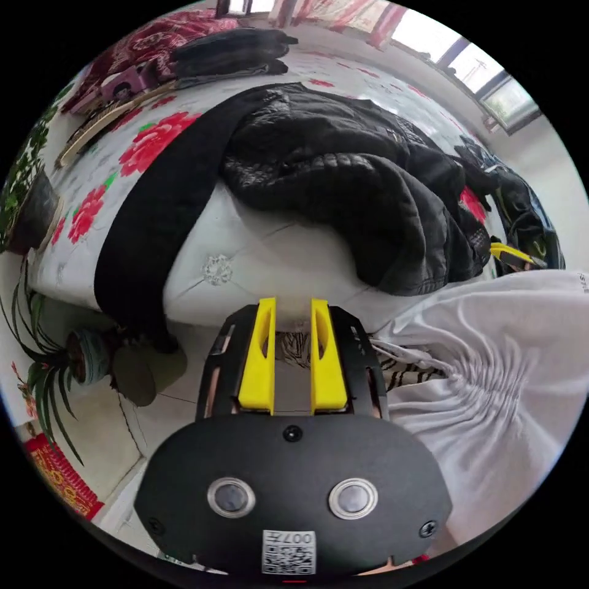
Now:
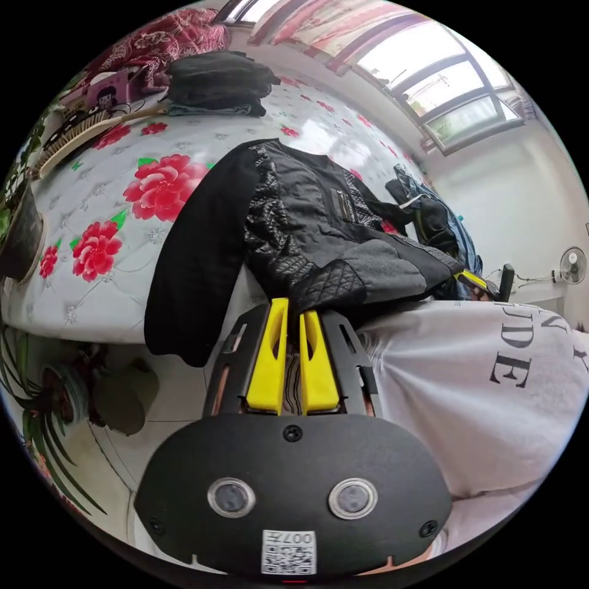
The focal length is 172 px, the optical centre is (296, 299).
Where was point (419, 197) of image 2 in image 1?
[495, 168]
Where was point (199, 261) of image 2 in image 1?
[154, 205]
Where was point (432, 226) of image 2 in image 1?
[515, 204]
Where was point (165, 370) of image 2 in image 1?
[195, 350]
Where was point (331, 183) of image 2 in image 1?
[376, 121]
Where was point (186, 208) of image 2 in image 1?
[162, 156]
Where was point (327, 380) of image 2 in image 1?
moved
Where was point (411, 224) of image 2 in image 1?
[491, 198]
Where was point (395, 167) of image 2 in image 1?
[461, 136]
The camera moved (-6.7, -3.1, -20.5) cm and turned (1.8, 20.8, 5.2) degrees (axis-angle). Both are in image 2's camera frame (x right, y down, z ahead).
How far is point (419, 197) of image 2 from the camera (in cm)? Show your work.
In image 1: (495, 168)
Lens distortion: too large to triangulate
Depth ≈ 82.3 cm
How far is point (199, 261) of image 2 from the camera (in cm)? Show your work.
In image 1: (154, 205)
Lens distortion: too large to triangulate
Depth ≈ 29.4 cm
